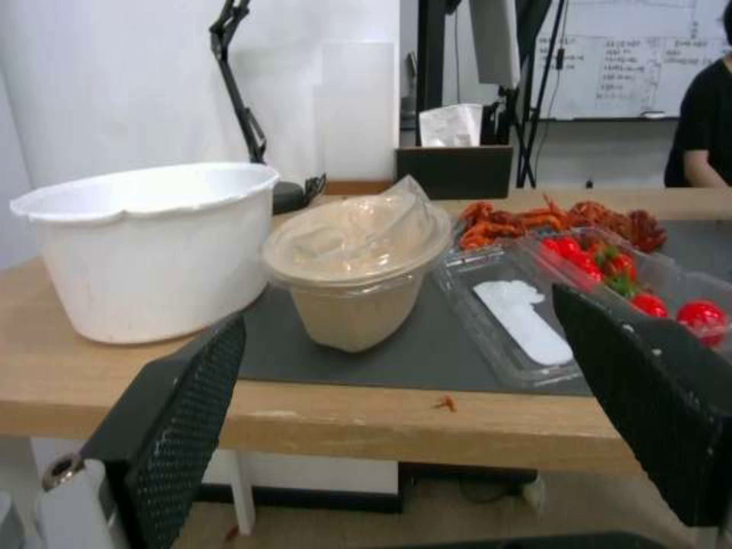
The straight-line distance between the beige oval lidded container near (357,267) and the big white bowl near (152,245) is 17 centimeters.
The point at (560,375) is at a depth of 26 centimeters.
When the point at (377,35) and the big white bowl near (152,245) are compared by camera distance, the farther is the point at (377,35).
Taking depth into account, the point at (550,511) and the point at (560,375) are 108 centimeters apart.
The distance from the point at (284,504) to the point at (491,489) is 67 centimeters.
